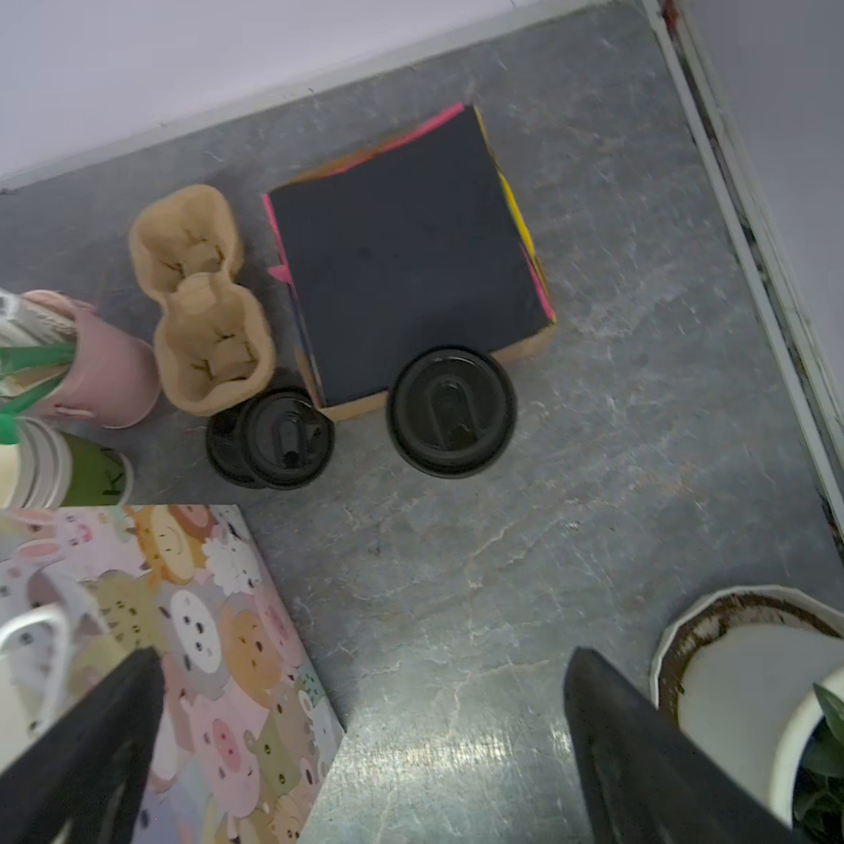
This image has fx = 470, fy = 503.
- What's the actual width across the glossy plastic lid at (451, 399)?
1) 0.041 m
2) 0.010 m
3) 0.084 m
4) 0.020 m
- 3) 0.084 m
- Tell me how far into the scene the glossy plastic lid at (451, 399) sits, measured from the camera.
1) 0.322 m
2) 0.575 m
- 1) 0.322 m
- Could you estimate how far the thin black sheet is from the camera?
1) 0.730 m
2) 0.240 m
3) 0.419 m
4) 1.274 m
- 3) 0.419 m
